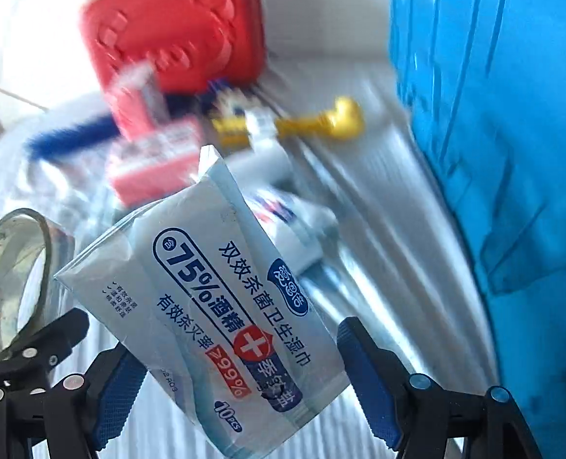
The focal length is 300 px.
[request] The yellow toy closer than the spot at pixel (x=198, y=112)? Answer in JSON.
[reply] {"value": true}
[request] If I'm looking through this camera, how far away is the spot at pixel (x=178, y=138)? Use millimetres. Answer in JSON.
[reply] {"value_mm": 312}
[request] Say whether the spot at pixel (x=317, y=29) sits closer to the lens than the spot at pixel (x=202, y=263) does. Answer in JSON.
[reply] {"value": false}
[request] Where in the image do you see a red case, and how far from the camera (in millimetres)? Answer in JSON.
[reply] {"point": [175, 19], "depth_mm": 335}
